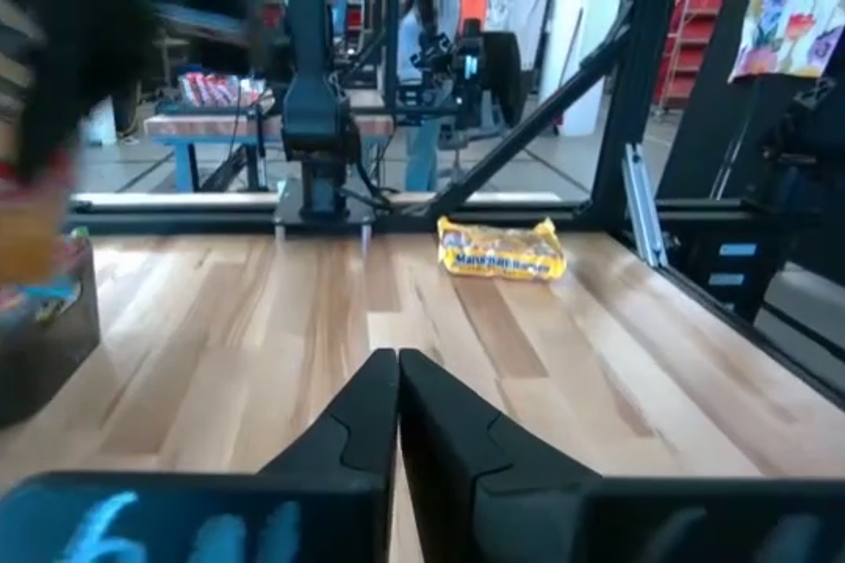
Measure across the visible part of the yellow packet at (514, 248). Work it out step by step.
Actual size ≈ 12.7 cm
Endpoints: (438, 248), (562, 249)
Size in pixels = √((562 − 438)² + (249 − 248)²) = 124 px
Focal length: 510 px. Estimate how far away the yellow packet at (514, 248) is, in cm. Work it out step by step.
Depth = focal length × actual size / size in pixels = 510 × 12.7 / 124 = 52.2 cm
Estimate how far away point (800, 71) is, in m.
2.518
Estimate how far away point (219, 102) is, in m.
1.693
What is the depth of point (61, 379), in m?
0.363
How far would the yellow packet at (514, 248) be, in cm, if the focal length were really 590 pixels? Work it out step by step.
Depth = focal length × actual size / size in pixels = 590 × 12.7 / 124 = 60.4 cm
